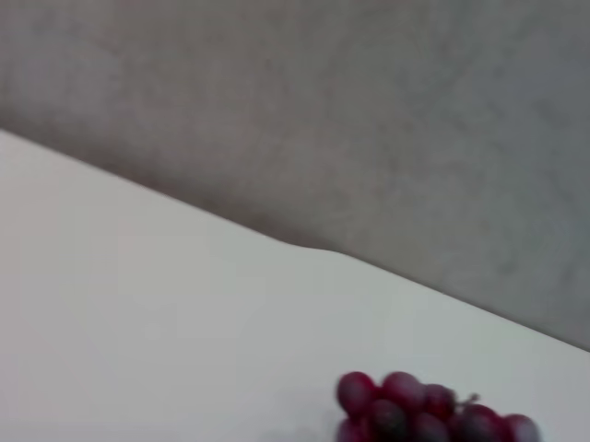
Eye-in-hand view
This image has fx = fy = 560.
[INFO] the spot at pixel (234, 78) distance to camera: 18.4 in
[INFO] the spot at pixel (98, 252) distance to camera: 14.8 in
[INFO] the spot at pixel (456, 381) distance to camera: 14.4 in
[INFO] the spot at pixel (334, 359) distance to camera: 13.7 in
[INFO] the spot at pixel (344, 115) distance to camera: 17.7 in
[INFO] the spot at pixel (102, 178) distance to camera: 18.9 in
